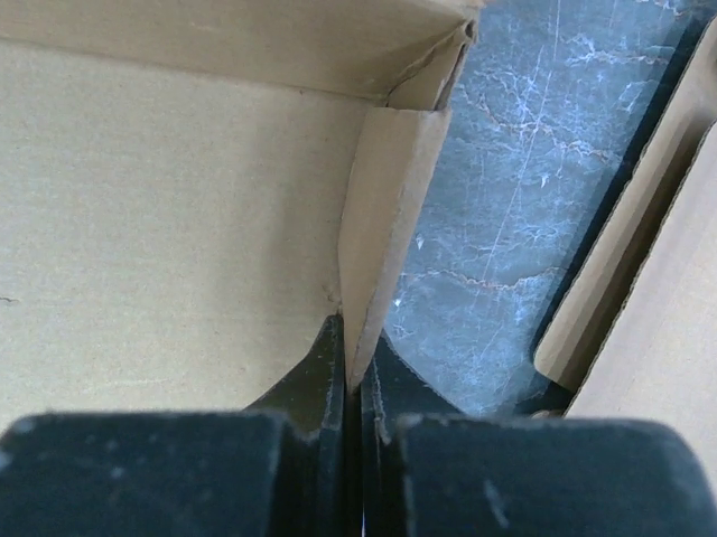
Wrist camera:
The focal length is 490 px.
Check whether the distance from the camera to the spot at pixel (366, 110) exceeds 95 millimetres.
yes
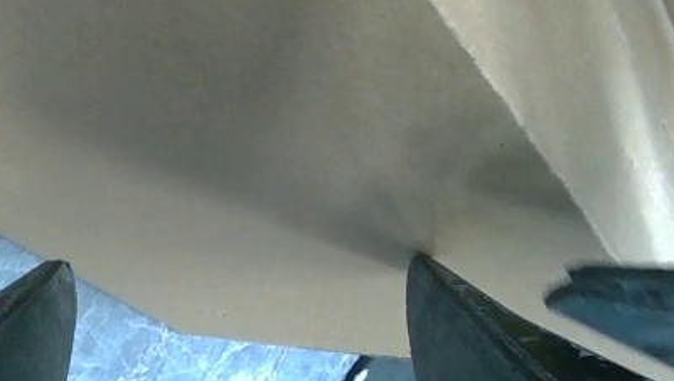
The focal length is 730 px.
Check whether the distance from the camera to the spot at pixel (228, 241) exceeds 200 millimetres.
no
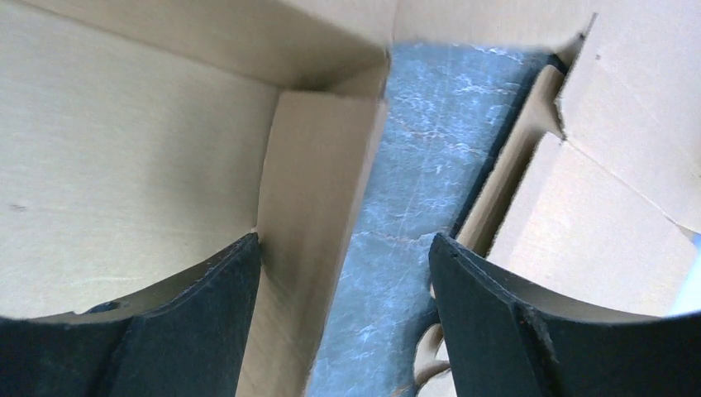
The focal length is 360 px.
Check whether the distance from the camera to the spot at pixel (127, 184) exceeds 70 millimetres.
yes
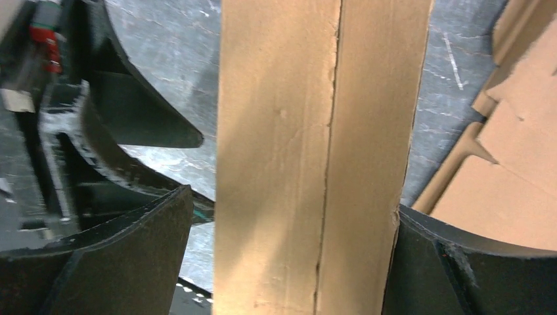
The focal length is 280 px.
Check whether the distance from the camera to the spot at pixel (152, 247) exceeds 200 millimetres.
no
